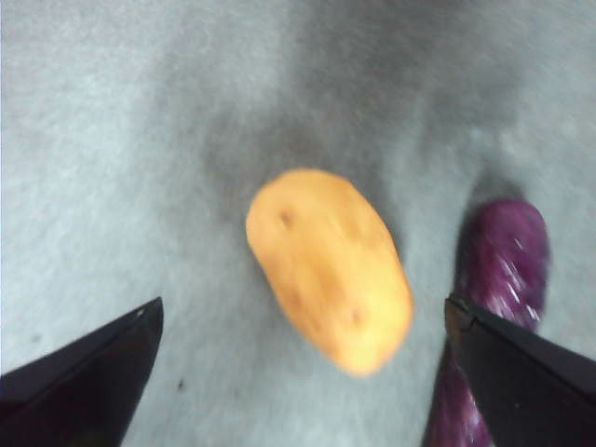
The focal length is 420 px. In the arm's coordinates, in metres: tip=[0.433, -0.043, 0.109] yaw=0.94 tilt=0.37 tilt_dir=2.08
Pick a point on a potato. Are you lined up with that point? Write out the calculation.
Potato: at (328, 267)
Where the gripper would land: (287, 286)
Offset right in the image ~ 0.016 m
Offset up in the image ~ 0.008 m
Image right, in the arm's axes = (cos(yaw), sin(yaw)) = (cos(0.94), sin(0.94)) = (0.590, 0.808)
Image up, in the arm's axes = (-sin(yaw), cos(yaw)) = (-0.808, 0.590)
Move = offset right * image right + offset up * image up = 0.016 * (0.590, 0.808) + 0.008 * (-0.808, 0.590) = (0.003, 0.018) m
Goal = tip + move = (0.433, -0.043) + (0.003, 0.018) = (0.436, -0.025) m
Distance to move = sqrt(0.003**2 + 0.018**2) = 0.018 m
Lined up (within 0.02 m)? 0.018 < 0.02, so yes
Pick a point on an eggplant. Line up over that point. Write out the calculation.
Eggplant: at (498, 275)
Where the gripper would land: (287, 286)
Offset right in the image ~ 0.105 m
Offset up in the image ~ 0.000 m
Image right, in the arm's axes = (cos(yaw), sin(yaw)) = (cos(0.94), sin(0.94)) = (0.590, 0.808)
Image up, in the arm's axes = (-sin(yaw), cos(yaw)) = (-0.808, 0.590)
Move = offset right * image right + offset up * image up = 0.105 * (0.590, 0.808) + 0.000 * (-0.808, 0.590) = (0.062, 0.085) m
Goal = tip + move = (0.433, -0.043) + (0.062, 0.085) = (0.495, 0.042) m
Distance to move = sqrt(0.062**2 + 0.085**2) = 0.105 m
Lined up to begin with (within 0.02 m)? 0.105 >= 0.02, so no
